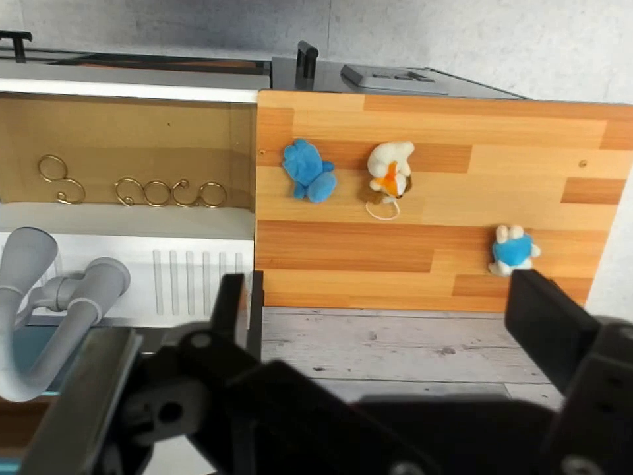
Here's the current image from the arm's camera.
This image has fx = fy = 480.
Do you think the sink basin or the white doll is closer to the camera? Reply in plain English. Answer: For the sink basin versus the white doll, closer to the camera is the white doll.
